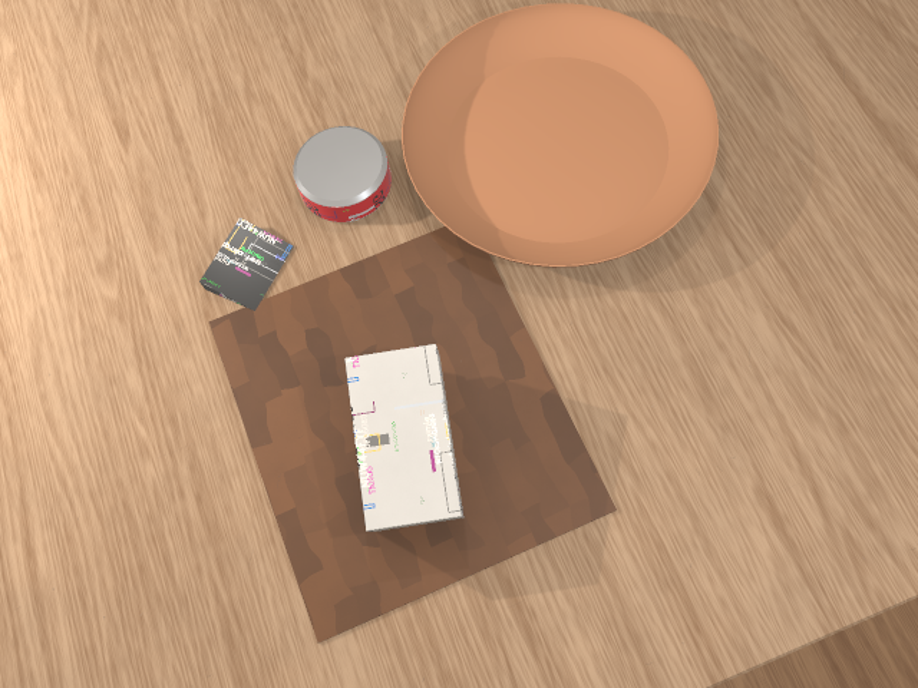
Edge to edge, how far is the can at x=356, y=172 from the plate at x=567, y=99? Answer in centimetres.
1.6

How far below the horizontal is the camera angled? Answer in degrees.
68

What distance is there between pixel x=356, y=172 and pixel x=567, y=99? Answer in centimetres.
21.3

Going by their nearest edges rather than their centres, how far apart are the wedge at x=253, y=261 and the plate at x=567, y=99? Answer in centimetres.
12.2

